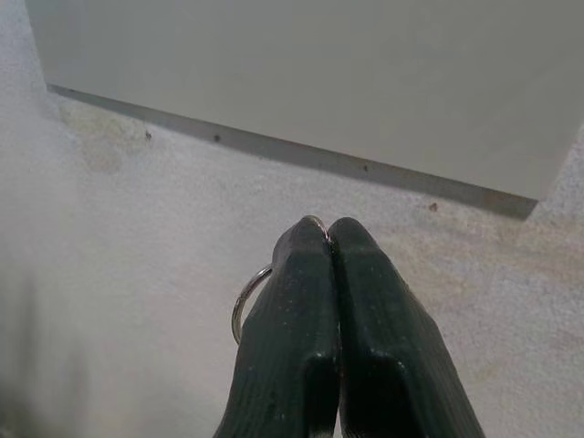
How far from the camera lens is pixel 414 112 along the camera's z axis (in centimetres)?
13.1

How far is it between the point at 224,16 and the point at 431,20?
82 mm

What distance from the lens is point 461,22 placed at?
0.112 metres

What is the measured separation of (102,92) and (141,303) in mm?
157

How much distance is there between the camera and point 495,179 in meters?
0.127

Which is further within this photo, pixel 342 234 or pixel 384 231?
pixel 384 231

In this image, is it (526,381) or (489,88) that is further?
(526,381)

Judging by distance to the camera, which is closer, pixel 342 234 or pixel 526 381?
pixel 342 234

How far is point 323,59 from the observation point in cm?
13.8

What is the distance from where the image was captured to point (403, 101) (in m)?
0.131

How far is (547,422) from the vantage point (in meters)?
0.156

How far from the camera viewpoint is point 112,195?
0.249 m

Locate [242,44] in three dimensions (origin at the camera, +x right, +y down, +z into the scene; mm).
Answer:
(-20, -70, 152)

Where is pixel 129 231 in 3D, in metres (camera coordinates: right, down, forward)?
(-0.113, 0.011, 0.255)

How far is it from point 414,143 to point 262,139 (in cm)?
6.8

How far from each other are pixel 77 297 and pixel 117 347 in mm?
60

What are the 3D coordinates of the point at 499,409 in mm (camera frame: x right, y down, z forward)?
(93, 87, 164)

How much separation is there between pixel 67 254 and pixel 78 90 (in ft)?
0.517

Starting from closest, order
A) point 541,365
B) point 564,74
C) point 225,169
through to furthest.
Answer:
1. point 564,74
2. point 541,365
3. point 225,169

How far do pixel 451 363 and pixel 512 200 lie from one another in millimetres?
88

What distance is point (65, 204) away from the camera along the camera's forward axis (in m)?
0.286

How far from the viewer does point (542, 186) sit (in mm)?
121

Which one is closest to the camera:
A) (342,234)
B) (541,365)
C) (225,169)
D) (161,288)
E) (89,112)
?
(342,234)
